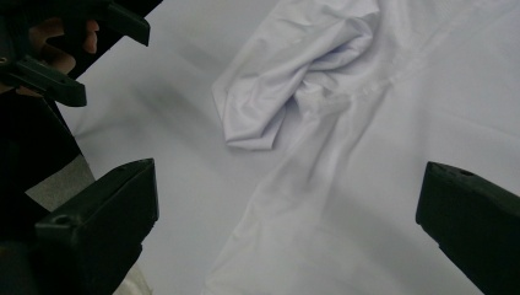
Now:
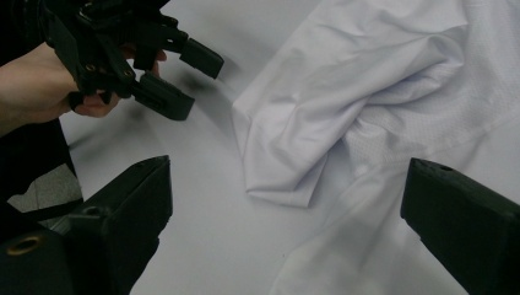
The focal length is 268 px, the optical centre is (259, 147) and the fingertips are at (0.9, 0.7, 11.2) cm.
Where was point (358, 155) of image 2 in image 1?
[304, 104]
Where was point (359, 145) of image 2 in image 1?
[304, 98]
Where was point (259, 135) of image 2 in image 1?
[233, 102]
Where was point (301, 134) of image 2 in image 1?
[263, 95]
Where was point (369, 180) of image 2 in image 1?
[311, 119]
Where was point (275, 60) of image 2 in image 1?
[245, 48]
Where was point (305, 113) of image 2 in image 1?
[265, 80]
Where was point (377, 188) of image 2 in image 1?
[315, 123]
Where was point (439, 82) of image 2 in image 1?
[358, 51]
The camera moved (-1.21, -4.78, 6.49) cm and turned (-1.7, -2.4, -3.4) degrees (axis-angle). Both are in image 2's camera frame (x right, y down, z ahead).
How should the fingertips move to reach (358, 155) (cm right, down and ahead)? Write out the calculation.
Same point in image 1: (304, 104)
Lens distortion: small
Corrected for the turn = (304, 104) rotated by (1.7, 2.4, 3.4) degrees = (319, 99)
Disparity in y = 99 − 155 = -56 px
Pixels from centre = 99 − 147 = -48 px
Depth = (focal length × move down − pixels from centre × move ahead) ÷ disparity = (268 × (-4.78) − (-48) × 6.49) ÷ (-56) = (-1281.04 − (-311.52)) ÷ (-56) = -969.52 ÷ (-56) = 17.3 cm
Right of the camera = (x − centre x) × depth ÷ focal length = (358 − 259) × 17.3 ÷ 268 = 6.4 cm
Down from the camera = (y − centre y) × depth ÷ focal length = (155 − 147) × 17.3 ÷ 268 = 0.5 cm
From the fingertips = (right, down, depth) − fingertips = (6.4, 0.5, 17.3) − (0.9, 0.7, 11.2) = (5.5, -0.2, 6.1) cm
Is that point where the fingertips would close? no
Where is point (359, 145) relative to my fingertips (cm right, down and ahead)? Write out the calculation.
Same point in image 1: (304, 98)
Lens distortion: small
Corrected for the turn = (304, 98) rotated by (1.7, 2.4, 3.4) degrees = (319, 92)
Disparity in y = 92 − 145 = -53 px
Pixels from centre = 92 − 147 = -55 px
Depth = (focal length × move down − pixels from centre × move ahead) ÷ disparity = (268 × (-4.78) − (-55) × 6.49) ÷ (-53) = (-1281.04 − (-356.95)) ÷ (-53) = -924.09 ÷ (-53) = 17.4 cm
Right of the camera = (x − centre x) × depth ÷ focal length = (359 − 259) × 17.4 ÷ 268 = 6.5 cm
Down from the camera = (y − centre y) × depth ÷ focal length = (145 − 147) × 17.4 ÷ 268 = -0.1 cm
From the fingertips = (right, down, depth) − fingertips = (6.5, -0.1, 17.4) − (0.9, 0.7, 11.2) = (5.6, -0.8, 6.2) cm
Is that point where the fingertips would close? no
